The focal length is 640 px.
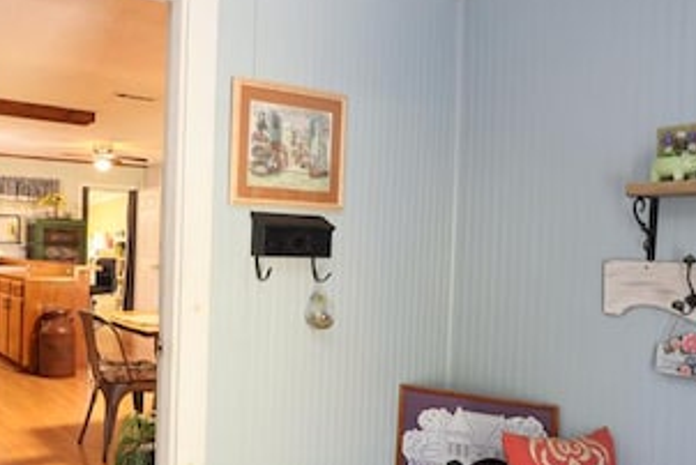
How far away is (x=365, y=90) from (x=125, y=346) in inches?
86.5

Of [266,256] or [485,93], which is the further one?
[485,93]

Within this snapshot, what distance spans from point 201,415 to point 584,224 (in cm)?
145

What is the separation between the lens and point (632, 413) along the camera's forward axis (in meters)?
2.30

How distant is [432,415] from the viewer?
252cm

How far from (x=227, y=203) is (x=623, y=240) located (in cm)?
129

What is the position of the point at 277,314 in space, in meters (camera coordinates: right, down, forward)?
(-0.25, 0.28, 2.22)

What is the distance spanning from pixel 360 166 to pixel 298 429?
98 centimetres

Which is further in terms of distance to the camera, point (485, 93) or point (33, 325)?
point (33, 325)

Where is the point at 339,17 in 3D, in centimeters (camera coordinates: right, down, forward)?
(-5, -77, 240)

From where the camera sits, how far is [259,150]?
215 centimetres

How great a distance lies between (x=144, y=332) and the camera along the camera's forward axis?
3.74m

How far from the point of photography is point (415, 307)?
2.67m

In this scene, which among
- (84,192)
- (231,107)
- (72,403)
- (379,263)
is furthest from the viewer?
(84,192)

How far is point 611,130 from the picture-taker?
2405 millimetres

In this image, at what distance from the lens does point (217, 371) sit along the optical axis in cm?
206

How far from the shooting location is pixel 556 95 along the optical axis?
255 centimetres

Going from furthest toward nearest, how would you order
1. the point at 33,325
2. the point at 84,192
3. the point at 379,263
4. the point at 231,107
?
the point at 84,192
the point at 33,325
the point at 379,263
the point at 231,107

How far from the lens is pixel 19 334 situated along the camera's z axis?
5788 mm

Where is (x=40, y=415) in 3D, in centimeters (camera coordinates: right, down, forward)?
(-227, 136, 435)

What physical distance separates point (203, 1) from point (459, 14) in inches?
47.4

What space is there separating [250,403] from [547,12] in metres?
1.76

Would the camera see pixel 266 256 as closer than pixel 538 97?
Yes
